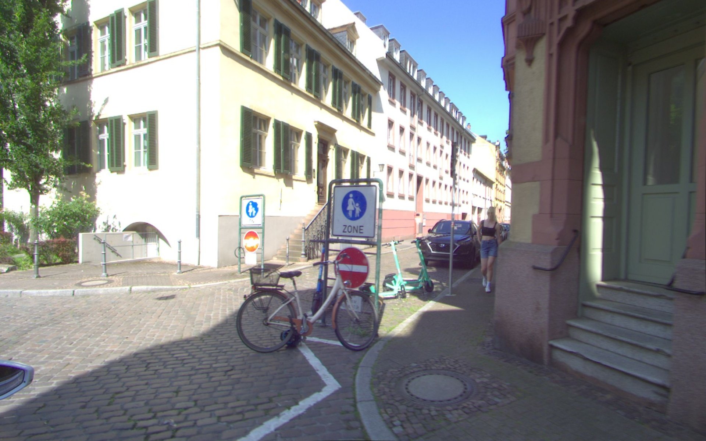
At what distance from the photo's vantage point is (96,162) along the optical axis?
13.5m

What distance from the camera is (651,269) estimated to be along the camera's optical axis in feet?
12.1

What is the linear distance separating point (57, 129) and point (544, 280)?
14881 millimetres

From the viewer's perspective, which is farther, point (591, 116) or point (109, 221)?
point (109, 221)

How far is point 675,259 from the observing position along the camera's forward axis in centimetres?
351

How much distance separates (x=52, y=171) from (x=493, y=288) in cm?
1407

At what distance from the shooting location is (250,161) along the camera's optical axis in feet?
38.7

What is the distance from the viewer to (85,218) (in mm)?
11800

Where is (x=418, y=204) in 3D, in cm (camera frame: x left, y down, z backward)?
(-534, -178, -2969)

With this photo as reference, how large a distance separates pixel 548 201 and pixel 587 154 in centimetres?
58

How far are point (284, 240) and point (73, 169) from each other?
9.09 meters

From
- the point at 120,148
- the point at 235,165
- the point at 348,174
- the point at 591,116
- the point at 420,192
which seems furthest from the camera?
the point at 420,192

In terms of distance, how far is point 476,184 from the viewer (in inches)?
1927

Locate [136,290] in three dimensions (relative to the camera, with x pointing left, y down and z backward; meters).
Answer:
(4.86, 1.37, -8.09)

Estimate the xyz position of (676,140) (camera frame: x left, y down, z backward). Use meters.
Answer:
(-5.40, -1.40, -6.05)

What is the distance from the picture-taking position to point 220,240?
10.9m

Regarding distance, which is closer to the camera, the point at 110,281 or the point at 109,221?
the point at 110,281

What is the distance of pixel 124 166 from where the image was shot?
40.9 ft

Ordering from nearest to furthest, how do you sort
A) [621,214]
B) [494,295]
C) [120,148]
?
[621,214], [494,295], [120,148]

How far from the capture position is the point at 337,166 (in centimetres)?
1732

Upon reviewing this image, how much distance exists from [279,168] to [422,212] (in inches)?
727

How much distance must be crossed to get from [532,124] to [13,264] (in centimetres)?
1309

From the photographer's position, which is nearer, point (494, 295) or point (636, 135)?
point (636, 135)
